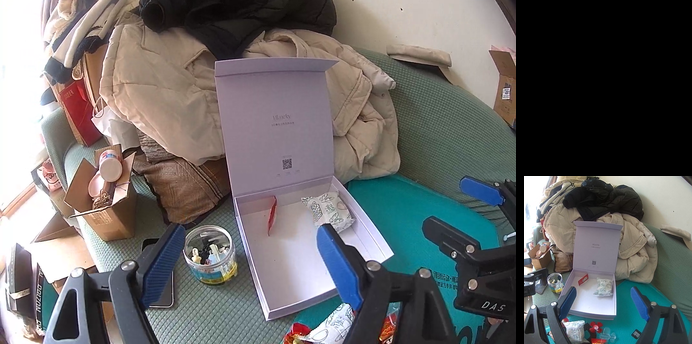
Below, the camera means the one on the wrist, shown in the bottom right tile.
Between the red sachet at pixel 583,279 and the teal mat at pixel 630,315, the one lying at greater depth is the red sachet.
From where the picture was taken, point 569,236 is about 35.6 cm away.
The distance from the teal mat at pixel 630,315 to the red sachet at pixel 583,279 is 28.4 cm.
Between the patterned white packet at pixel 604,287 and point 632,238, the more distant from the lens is point 632,238.
